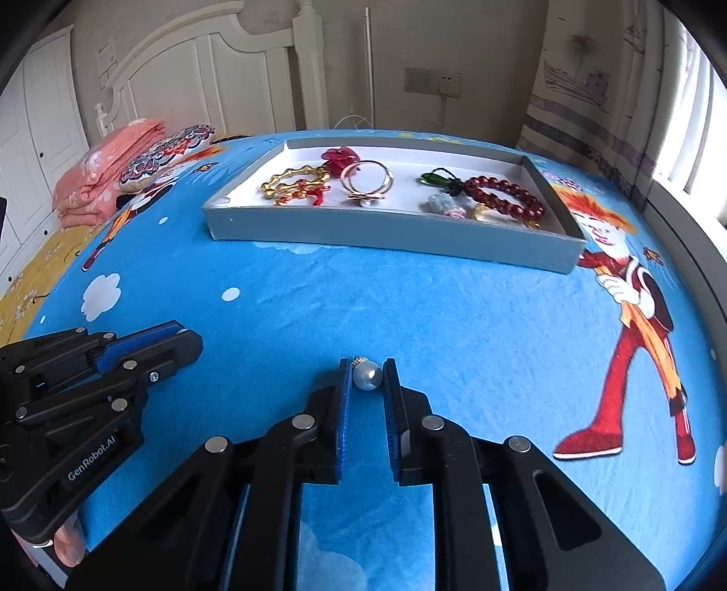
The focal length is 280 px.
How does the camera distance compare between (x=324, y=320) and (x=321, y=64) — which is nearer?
(x=324, y=320)

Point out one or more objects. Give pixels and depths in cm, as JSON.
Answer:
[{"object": "blue cartoon-print bedsheet", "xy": [409, 318], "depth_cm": 15.2}, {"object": "round white pearl earring", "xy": [367, 376], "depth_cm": 11.8}, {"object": "grey jewelry tray", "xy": [386, 232], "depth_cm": 17.7}]

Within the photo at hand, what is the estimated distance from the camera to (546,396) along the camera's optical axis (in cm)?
11.5

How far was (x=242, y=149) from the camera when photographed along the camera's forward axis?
36.3 cm

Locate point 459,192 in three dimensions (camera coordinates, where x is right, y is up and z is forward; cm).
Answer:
(8.5, 9.8, 23.2)

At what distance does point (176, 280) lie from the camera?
0.604 feet

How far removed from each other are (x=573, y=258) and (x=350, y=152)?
0.23 metres

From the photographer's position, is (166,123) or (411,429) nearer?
(411,429)

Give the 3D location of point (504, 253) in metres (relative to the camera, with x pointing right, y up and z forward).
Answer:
(0.093, 0.031, 0.169)

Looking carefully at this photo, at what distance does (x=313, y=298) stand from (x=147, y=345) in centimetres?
9.9

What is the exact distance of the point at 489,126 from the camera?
0.71 m

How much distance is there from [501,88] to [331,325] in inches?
35.81

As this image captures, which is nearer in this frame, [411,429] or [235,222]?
[411,429]

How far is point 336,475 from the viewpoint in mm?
63

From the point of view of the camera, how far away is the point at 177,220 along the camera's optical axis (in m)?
0.25

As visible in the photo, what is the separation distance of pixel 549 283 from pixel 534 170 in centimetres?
14.9

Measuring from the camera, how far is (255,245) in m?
0.20

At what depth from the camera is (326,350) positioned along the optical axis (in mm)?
141
